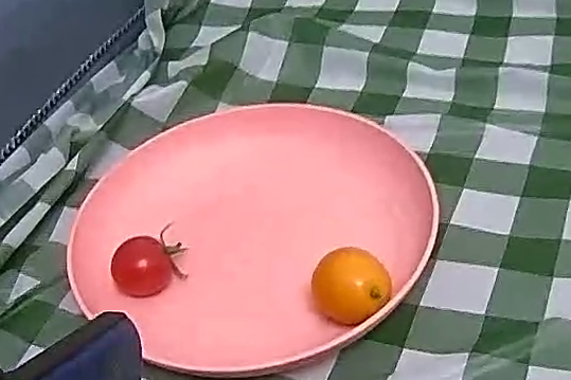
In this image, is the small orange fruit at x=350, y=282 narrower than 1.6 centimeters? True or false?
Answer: False.
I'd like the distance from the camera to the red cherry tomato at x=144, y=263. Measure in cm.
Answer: 39.0 centimeters.
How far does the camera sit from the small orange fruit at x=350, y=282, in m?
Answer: 0.363 meters.
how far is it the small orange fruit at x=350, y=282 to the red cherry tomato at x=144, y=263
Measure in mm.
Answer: 111 millimeters.
